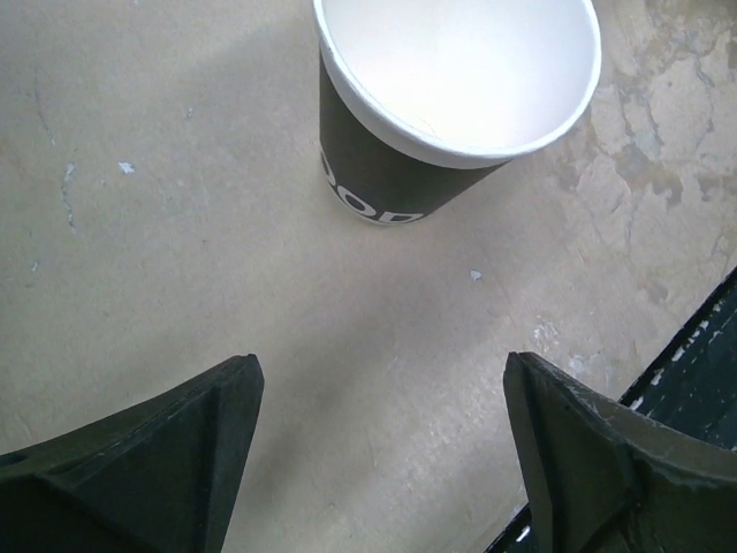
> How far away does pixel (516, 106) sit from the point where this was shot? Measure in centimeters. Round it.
13 centimeters
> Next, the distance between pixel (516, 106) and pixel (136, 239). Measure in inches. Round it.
6 inches
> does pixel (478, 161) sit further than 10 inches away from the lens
no
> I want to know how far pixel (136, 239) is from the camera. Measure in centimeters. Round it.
22 centimeters
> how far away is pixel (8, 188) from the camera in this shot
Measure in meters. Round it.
0.21 meters
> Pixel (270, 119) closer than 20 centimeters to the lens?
no
